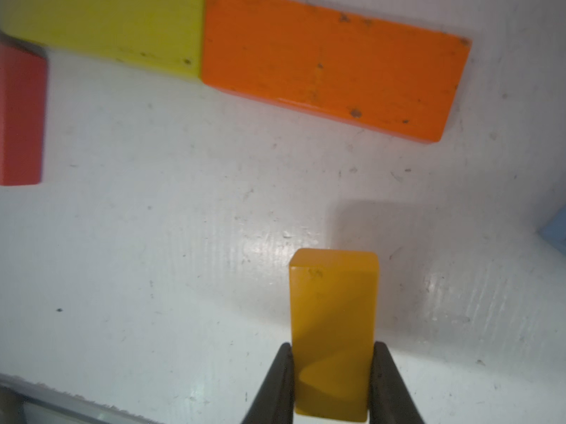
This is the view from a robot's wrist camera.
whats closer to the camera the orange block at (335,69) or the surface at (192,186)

The orange block at (335,69)

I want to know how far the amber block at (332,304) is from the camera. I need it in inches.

About 2.9 inches

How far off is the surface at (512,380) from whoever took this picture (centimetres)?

About 8.9 centimetres

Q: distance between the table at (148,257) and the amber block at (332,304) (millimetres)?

About 103 millimetres

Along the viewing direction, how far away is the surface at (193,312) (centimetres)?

About 13.3 centimetres

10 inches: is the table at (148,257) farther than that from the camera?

Nope

